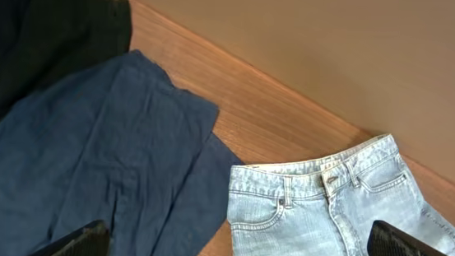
As seen in the photo, from the gripper the blue garment at (103, 150) is off to the left.
Measured along the camera's axes, the move that sends the waistband at (262, 179) to where the blue garment at (103, 150) is comes to 20.8 cm to the left, 5.1 cm up and 9.2 cm back.
